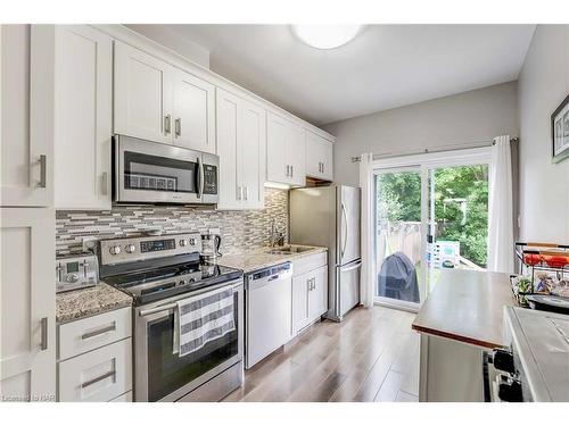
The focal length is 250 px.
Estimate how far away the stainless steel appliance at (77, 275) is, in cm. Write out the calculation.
Edges: (55, 273), (99, 273)
Physical size ≈ 24.9 cm
Size in pixels = 99 − 55 = 44 px
Distance from the camera = focal length × physical size ÷ size in pixels = 250 × 24.9 ÷ 44 = 141.5 cm
